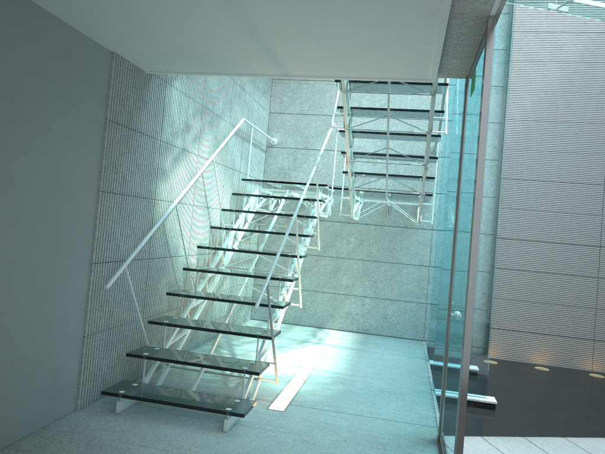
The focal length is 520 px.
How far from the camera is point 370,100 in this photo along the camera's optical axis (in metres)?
5.94

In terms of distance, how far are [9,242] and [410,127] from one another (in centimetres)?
445

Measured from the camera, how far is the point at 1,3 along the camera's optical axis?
2153mm

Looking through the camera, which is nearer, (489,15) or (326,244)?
(489,15)

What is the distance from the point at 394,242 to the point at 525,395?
6.99 feet

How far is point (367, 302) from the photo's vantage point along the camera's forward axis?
583 cm

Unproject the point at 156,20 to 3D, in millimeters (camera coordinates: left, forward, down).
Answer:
(678, 2427, -870)

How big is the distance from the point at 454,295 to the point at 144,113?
7.11 ft

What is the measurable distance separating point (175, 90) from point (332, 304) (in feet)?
10.3

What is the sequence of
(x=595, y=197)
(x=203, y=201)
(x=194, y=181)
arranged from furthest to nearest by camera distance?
(x=595, y=197) > (x=203, y=201) > (x=194, y=181)

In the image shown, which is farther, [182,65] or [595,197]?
[595,197]

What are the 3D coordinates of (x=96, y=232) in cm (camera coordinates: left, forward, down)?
(115, 292, 13)

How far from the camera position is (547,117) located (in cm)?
541

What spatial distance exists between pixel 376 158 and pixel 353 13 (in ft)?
8.65

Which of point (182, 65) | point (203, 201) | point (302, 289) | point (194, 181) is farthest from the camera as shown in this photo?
point (302, 289)

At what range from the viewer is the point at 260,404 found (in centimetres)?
323

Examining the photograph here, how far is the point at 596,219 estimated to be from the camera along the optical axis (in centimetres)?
527

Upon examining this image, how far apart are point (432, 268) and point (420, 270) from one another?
79 cm

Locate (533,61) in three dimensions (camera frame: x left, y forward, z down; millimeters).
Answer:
(-2406, 5460, -1533)

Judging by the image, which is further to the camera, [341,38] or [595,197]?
[595,197]

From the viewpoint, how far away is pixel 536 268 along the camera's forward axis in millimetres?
5348

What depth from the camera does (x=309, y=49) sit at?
2629 mm

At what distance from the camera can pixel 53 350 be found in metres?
2.65
